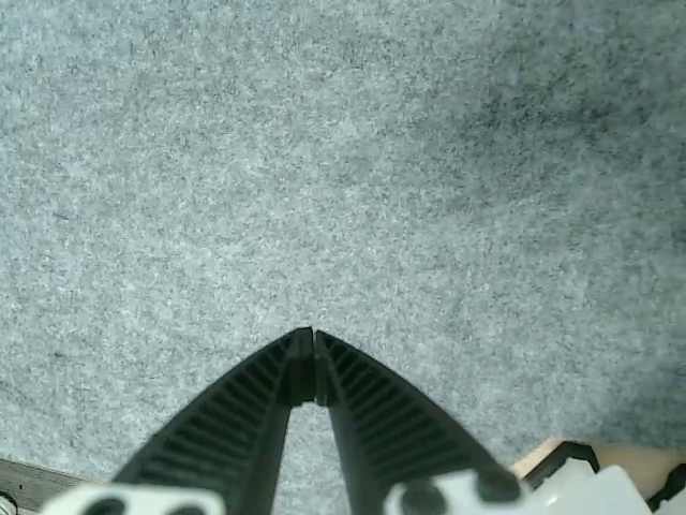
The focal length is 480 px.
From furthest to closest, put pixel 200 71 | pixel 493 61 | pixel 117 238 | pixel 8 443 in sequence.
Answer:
1. pixel 8 443
2. pixel 117 238
3. pixel 200 71
4. pixel 493 61

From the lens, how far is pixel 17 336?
0.284 metres

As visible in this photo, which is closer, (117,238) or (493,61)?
(493,61)

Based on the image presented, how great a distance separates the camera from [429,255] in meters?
0.232

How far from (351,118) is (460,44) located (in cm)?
5.6

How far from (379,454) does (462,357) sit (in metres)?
0.164

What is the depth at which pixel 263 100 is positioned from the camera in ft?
0.755

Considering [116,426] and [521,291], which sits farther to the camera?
[116,426]

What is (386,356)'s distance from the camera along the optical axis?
0.810 ft

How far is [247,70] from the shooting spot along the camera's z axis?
0.750 feet

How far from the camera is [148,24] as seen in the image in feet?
0.760

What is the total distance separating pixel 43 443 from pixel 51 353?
0.203ft

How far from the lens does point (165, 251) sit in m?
0.256

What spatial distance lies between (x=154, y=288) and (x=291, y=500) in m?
0.142

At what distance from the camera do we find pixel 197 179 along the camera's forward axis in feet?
0.802

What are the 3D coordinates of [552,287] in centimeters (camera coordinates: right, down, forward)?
(9.8, 1.3, 22.5)

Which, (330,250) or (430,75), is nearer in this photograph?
(430,75)

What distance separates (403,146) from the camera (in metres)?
0.223

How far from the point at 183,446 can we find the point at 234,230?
0.553 feet

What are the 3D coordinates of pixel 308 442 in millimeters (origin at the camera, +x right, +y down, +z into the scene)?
(-18, 101, 267)

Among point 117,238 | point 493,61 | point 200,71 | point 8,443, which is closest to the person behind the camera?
point 493,61

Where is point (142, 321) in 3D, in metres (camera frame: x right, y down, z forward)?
(-0.110, 0.035, 0.268)
